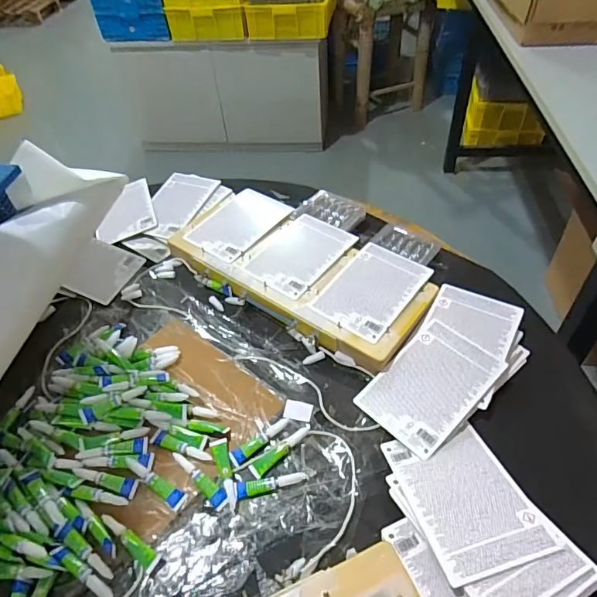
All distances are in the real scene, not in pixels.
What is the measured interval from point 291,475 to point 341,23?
256.6 centimetres

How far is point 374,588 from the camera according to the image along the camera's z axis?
16.83 inches

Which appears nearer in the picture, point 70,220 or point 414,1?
point 70,220

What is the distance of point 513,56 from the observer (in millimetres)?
1396

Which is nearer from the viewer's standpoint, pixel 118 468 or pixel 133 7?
pixel 118 468

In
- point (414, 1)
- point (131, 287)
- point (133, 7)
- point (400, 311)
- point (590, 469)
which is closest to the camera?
point (590, 469)

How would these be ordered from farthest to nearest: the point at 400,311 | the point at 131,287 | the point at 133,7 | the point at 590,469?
the point at 133,7 → the point at 131,287 → the point at 400,311 → the point at 590,469

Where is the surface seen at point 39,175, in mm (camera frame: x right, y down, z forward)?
(-347, -164, 615)

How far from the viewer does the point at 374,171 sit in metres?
2.329

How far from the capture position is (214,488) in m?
0.521

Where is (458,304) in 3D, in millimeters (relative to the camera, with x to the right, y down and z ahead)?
(228, 8, 656)

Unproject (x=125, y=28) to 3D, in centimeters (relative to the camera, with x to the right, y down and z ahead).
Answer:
(-79.3, -124.0, 211.1)

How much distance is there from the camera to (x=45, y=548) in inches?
18.60

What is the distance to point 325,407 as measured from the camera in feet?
1.943

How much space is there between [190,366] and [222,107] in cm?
208.0

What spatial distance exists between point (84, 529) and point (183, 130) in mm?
2385

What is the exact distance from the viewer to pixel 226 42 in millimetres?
2146

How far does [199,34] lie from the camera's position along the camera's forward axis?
2140mm

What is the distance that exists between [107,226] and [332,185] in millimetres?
1587

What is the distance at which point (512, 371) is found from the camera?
24.11 inches

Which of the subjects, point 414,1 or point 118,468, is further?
point 414,1

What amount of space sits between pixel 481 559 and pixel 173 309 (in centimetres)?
51.9

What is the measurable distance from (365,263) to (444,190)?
1.703 metres
